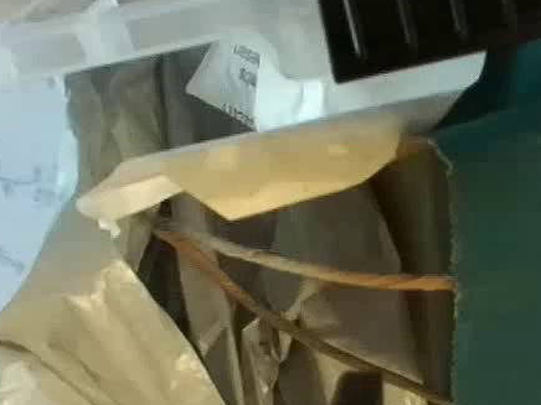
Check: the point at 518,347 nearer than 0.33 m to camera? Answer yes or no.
yes
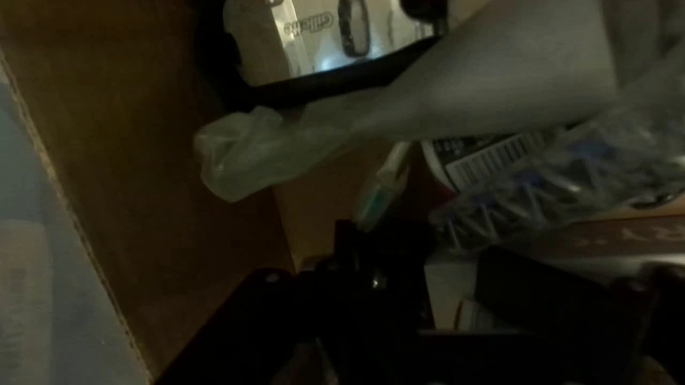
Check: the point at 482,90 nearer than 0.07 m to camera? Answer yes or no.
no
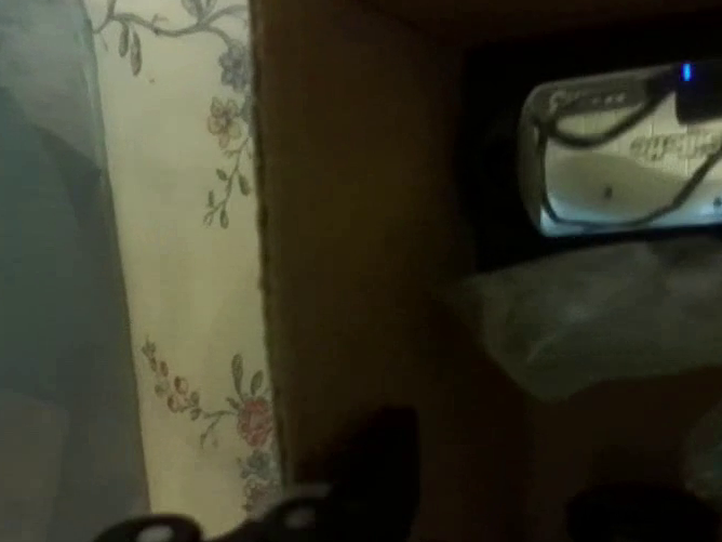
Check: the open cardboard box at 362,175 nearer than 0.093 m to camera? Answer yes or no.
no
